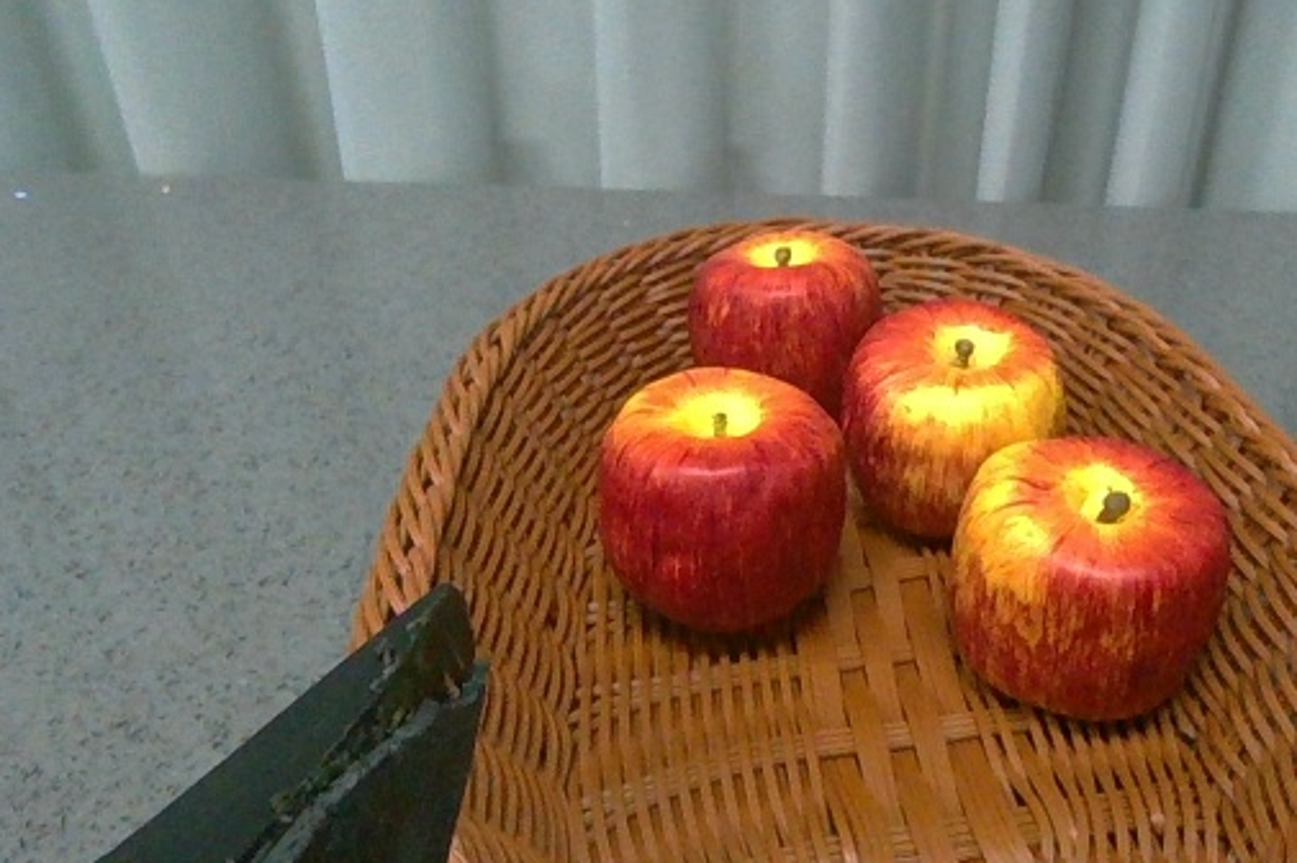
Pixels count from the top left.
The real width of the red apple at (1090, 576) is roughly 6.6 centimeters.
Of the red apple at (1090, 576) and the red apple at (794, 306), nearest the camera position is the red apple at (1090, 576).
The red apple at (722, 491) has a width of 6.6 centimeters.
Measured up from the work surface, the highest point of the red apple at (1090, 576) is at 7.3 centimeters.
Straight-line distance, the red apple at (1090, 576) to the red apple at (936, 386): 8.4 centimeters.
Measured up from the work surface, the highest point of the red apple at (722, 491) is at 7.7 centimeters.
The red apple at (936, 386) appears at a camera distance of 30.6 centimeters.
